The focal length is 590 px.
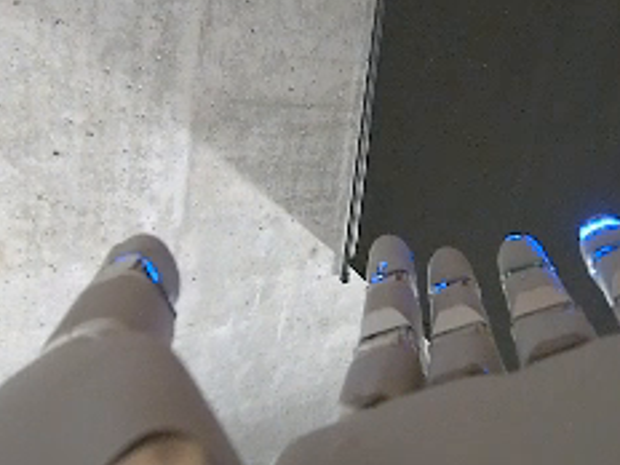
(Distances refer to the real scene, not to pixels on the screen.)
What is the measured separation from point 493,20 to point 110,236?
27.71 inches

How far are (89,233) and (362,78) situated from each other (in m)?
0.592

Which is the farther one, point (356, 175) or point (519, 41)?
point (356, 175)

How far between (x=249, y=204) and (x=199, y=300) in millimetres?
209

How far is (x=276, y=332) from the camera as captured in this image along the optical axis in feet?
4.485

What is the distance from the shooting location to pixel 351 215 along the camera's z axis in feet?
4.350

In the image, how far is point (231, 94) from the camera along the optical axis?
40.79 inches

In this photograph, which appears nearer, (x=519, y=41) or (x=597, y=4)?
(x=597, y=4)

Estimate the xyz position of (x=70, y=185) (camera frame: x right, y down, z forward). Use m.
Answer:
(-0.385, -0.069, 0.944)

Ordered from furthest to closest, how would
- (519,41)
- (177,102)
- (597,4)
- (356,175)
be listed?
(356,175)
(177,102)
(519,41)
(597,4)

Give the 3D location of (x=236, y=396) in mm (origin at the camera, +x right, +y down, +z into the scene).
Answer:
(-173, 353, 1386)

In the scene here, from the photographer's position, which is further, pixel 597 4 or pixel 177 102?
pixel 177 102

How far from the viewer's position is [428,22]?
1010mm

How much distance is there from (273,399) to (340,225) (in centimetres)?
44.5

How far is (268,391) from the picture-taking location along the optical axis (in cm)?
144.5

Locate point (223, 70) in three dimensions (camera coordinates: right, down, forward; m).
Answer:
(-0.150, -0.255, 1.010)

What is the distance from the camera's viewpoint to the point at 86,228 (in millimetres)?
990

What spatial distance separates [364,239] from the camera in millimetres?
1294

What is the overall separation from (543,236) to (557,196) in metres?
0.064

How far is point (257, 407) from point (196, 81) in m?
0.777

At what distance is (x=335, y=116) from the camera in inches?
47.06

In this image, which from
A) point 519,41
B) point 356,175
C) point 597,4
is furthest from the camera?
point 356,175

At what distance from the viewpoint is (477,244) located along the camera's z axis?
1.012m
